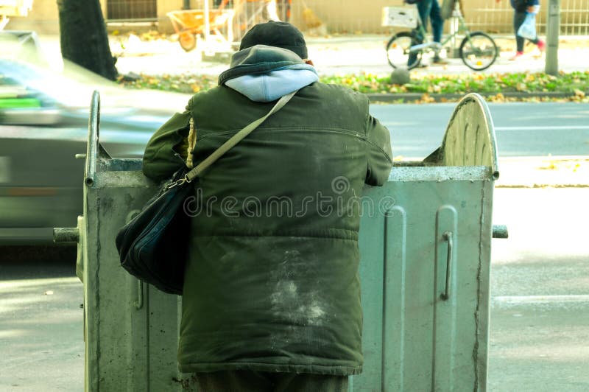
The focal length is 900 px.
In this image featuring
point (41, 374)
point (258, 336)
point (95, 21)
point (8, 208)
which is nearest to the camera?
point (258, 336)

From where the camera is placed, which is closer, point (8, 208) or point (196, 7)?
point (8, 208)

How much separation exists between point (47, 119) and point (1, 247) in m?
1.50

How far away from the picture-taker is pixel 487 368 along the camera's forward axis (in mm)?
3354

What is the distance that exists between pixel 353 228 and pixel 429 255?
653 millimetres

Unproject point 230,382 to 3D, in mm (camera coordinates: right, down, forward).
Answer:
(-188, 552, 2654)

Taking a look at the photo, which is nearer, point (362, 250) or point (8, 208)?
point (362, 250)

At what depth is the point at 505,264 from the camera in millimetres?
6848

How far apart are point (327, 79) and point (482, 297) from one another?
12742mm

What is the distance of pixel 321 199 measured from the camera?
267 centimetres

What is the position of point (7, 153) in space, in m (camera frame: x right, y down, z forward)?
(-1.97, -0.29, 6.16)

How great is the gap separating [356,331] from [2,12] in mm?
22407

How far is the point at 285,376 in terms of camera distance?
2643mm

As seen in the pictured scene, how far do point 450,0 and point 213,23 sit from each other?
617 centimetres

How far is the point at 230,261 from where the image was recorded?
2.65m

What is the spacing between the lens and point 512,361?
16.5 ft

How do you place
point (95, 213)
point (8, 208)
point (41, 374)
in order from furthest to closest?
point (8, 208) → point (41, 374) → point (95, 213)

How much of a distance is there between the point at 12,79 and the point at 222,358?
4.69 meters

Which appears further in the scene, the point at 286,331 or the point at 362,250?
the point at 362,250

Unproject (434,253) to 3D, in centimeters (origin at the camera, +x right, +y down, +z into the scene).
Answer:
(51, 21, 330)

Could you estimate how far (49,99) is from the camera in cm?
662

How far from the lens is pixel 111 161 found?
143 inches

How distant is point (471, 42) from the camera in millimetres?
17203
